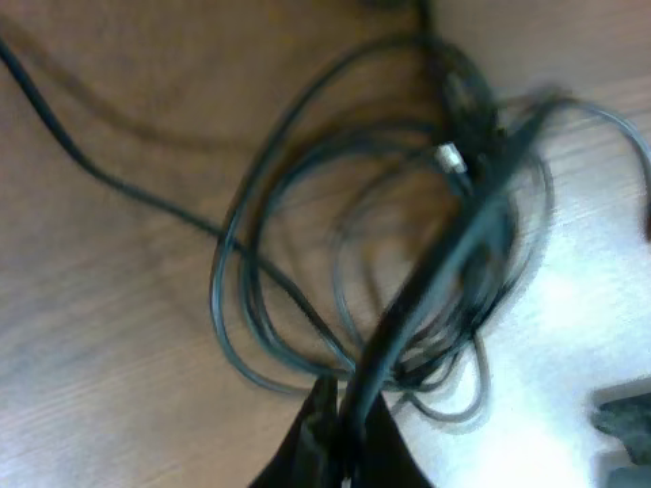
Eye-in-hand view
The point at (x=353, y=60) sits 16.2cm from the camera.
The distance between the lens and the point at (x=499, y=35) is 17.6cm.
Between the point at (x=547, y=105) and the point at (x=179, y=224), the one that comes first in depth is the point at (x=179, y=224).
